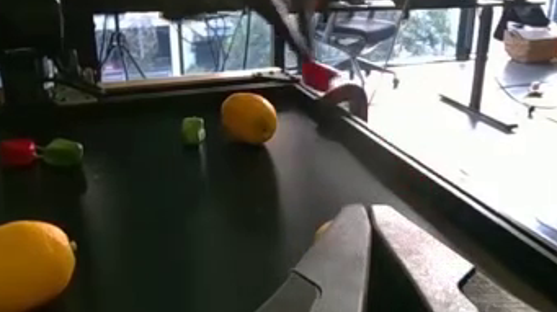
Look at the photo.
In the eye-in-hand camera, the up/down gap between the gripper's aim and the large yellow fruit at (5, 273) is five inches down.
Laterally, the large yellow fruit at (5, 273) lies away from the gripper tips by eight inches to the left.
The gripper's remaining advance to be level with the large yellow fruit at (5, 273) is seven inches.
